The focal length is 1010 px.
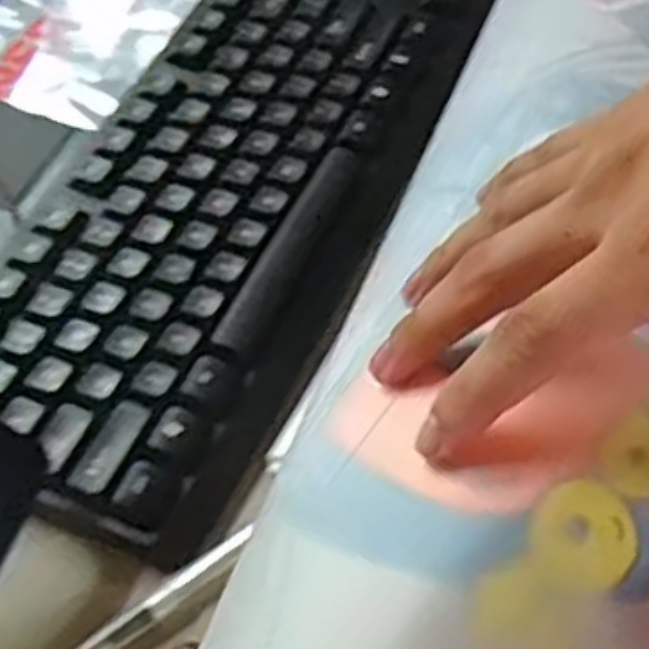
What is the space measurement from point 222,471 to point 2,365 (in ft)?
0.313

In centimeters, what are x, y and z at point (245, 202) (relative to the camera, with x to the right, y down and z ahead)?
(-3.4, -5.2, 43.1)

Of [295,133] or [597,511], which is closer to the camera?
[597,511]

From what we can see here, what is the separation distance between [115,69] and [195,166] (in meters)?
0.104

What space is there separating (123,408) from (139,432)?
0.039ft

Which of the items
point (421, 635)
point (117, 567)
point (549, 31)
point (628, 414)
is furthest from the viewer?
point (549, 31)

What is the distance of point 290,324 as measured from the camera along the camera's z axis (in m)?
0.408

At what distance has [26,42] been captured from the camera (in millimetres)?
525

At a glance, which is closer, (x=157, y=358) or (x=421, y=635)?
(x=421, y=635)

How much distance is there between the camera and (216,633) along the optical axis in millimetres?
276

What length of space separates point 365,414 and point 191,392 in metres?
0.100

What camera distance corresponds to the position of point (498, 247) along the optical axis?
279 mm

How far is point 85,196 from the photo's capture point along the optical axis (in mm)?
441

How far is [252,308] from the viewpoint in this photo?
0.404 metres

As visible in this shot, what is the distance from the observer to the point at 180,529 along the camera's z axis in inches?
14.70

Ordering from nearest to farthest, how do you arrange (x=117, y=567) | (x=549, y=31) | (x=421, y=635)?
(x=421, y=635)
(x=117, y=567)
(x=549, y=31)

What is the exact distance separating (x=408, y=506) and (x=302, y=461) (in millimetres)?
47

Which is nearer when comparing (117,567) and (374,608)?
(374,608)

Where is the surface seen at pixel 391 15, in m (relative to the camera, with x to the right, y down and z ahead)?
(0.033, -0.153, 0.493)

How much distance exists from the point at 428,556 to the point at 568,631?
0.128 feet

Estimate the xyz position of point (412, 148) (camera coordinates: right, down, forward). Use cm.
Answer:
(3.9, -7.8, 44.4)

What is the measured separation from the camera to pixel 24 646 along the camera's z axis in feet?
1.175

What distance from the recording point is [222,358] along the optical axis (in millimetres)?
392
